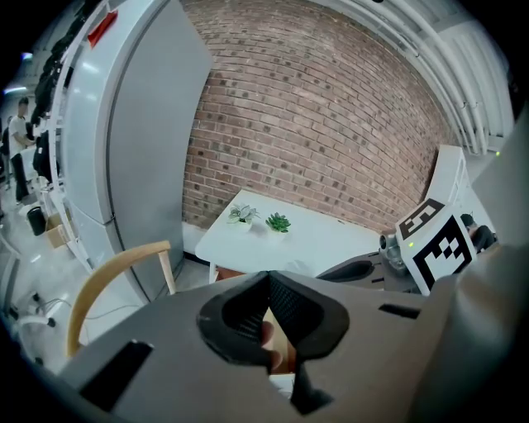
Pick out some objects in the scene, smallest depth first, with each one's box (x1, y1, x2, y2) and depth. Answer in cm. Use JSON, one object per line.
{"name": "green potted plant", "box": [228, 204, 259, 233], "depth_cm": 34.5}
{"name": "green potted plant", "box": [265, 212, 291, 241], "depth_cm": 34.9}

